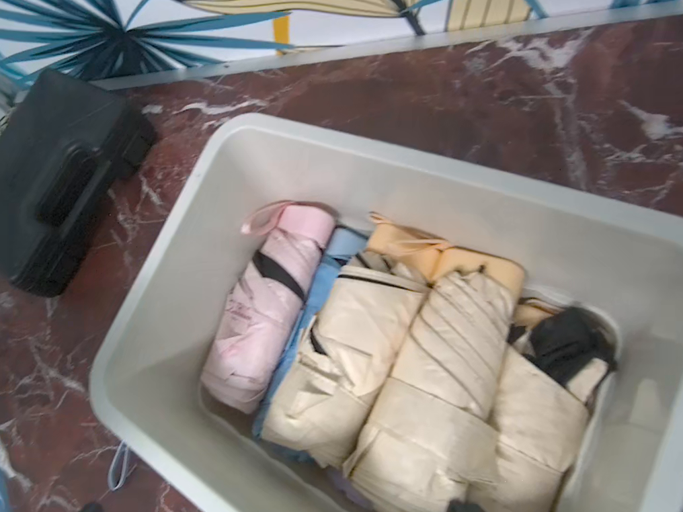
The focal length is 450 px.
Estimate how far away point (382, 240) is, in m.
0.329
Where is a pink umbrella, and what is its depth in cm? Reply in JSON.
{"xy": [265, 310], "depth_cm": 34.0}
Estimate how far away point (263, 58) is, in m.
0.551
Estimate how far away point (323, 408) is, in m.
0.288
